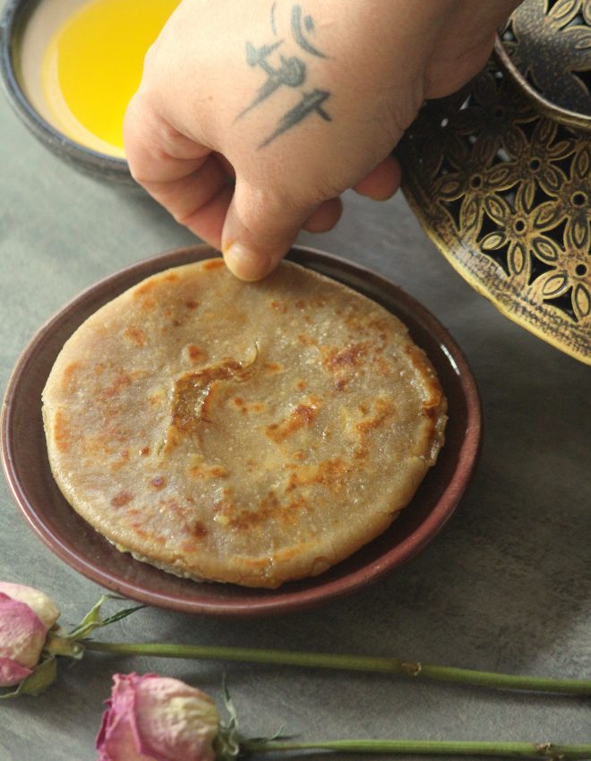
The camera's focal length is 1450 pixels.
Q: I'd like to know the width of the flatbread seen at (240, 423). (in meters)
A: The flatbread seen at (240, 423): about 0.145 meters.
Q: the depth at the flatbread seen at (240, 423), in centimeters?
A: Roughly 53.1 centimeters.
